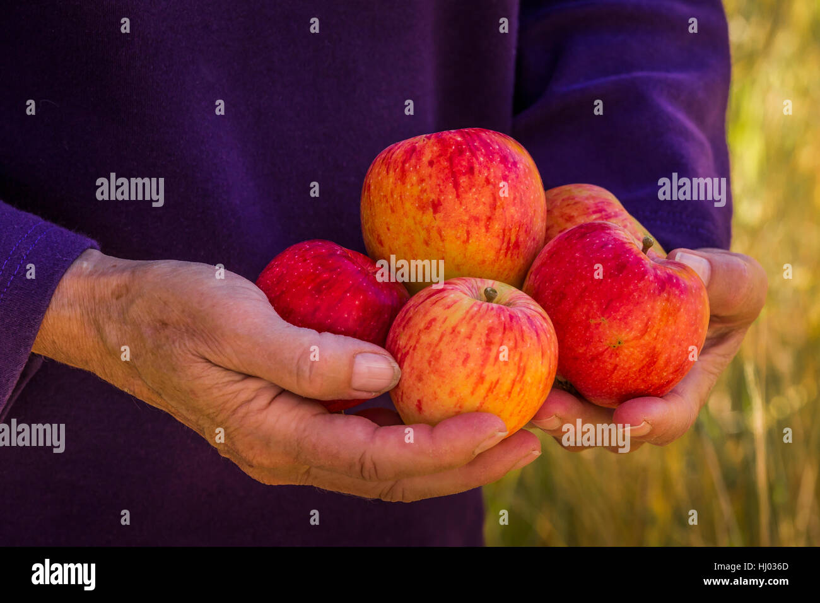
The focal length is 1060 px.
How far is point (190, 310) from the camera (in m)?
0.387
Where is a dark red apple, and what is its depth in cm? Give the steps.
Position in the image: (333, 294)
Opposite edges: (274, 258), (388, 329)
Span in the image = sqrt((388 - 274)^2 + (329 - 258)^2) = 134 px
Physical span: about 5.4 cm
Distance = focal length * physical span / span in the image = 1060 * 5.4 / 134 = 42.7 cm
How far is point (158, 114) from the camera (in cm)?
44.6
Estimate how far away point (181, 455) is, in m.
0.488
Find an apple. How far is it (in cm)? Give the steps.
Position in the image: (619, 313)
Opposite edges: (555, 238), (677, 382)
Span in the image = sqrt((677 - 555)^2 + (382 - 238)^2) = 189 px
Physical span: about 7.5 cm
Distance = focal length * physical span / span in the image = 1060 * 7.5 / 189 = 42.1 cm
